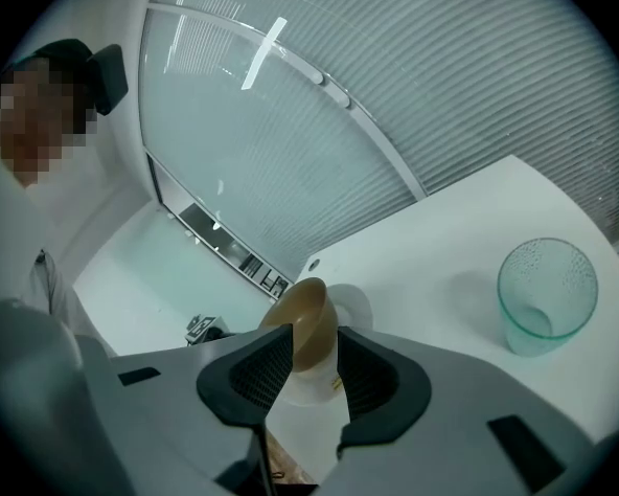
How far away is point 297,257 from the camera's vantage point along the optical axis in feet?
3.436

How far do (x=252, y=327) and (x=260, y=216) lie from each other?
168.9 centimetres

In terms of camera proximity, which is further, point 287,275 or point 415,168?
point 287,275

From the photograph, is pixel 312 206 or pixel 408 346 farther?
pixel 312 206

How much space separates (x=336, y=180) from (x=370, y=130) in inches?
8.60

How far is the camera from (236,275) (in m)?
2.028

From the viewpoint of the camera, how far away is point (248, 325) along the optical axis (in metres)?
1.916

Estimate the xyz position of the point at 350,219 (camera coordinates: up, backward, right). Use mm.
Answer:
(123, -653, 176)

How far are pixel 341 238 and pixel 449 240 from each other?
0.530 meters

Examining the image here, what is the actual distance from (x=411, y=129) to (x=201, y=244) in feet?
7.751

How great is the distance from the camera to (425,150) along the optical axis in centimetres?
34.8

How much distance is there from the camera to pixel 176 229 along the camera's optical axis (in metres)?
1.771

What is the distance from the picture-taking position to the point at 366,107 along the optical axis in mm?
340

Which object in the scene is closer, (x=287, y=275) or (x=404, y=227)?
(x=404, y=227)

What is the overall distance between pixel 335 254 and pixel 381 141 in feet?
1.330

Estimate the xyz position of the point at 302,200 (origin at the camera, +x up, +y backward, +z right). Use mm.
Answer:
(215, -694, -31)

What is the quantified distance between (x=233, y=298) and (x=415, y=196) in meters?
2.173

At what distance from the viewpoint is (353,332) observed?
89 mm

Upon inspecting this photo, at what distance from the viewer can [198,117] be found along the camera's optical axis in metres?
0.558

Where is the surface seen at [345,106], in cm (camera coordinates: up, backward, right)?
(39.8, -34.7, 9.9)

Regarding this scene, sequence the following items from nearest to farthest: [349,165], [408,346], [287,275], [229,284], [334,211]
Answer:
[408,346], [349,165], [334,211], [287,275], [229,284]

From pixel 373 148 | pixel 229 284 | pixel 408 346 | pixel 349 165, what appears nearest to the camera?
pixel 408 346

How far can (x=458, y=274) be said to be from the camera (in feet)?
0.609
